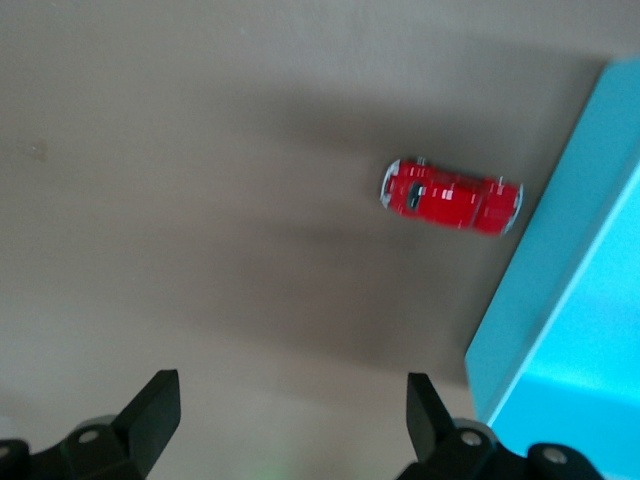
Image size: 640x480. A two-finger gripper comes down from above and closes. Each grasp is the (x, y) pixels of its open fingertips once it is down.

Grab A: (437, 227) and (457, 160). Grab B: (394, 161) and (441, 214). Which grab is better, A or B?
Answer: A

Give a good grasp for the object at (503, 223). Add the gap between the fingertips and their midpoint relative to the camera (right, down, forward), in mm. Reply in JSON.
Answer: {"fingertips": [[437, 225], [456, 161]], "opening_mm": 58, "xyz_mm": [105, -40, 328]}

